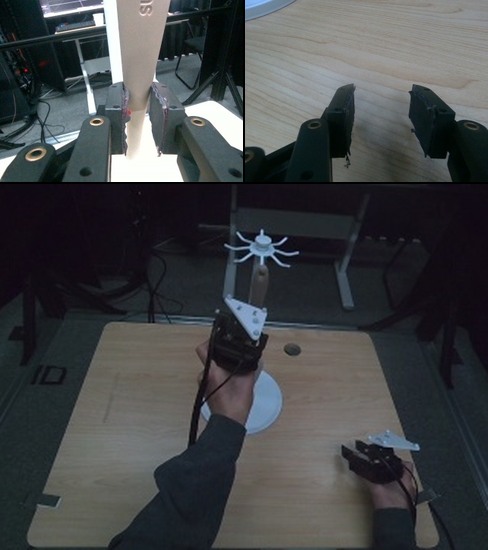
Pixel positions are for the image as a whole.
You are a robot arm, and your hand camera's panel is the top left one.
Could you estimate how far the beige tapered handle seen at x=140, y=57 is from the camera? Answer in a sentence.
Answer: Relative to the camera, the beige tapered handle seen at x=140, y=57 sits at a depth of 8.1 cm.
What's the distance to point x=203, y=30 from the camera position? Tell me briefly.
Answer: The depth of point x=203, y=30 is 171.2 cm.
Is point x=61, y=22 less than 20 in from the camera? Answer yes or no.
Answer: no
